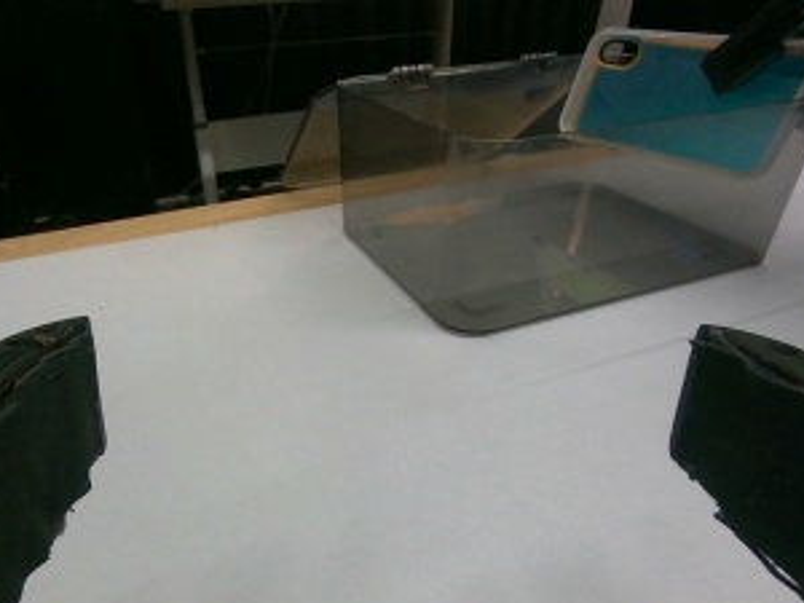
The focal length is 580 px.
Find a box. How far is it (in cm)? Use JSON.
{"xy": [526, 221], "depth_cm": 26.6}
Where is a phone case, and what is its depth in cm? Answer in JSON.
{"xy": [647, 103], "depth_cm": 36.7}
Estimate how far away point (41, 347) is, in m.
0.078
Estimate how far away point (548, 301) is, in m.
0.297
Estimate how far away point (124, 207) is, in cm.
169.3
